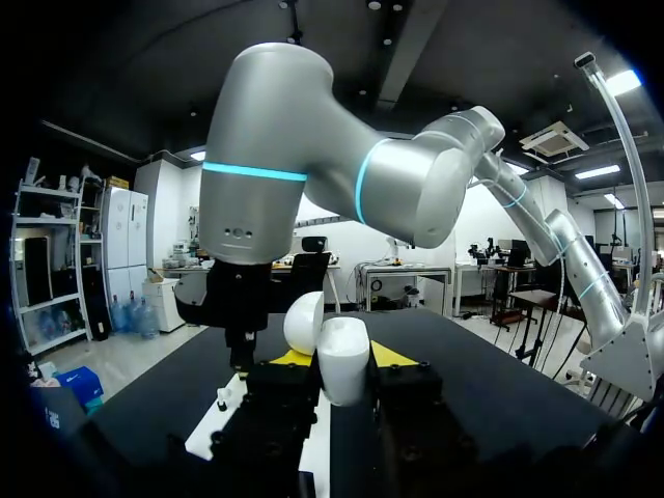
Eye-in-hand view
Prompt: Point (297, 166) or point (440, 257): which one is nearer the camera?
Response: point (297, 166)

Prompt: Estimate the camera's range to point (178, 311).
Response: 0.18 metres

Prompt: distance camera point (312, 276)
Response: 2.09 metres

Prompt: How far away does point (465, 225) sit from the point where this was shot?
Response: 3.19 metres

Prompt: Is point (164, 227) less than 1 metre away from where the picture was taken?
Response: no

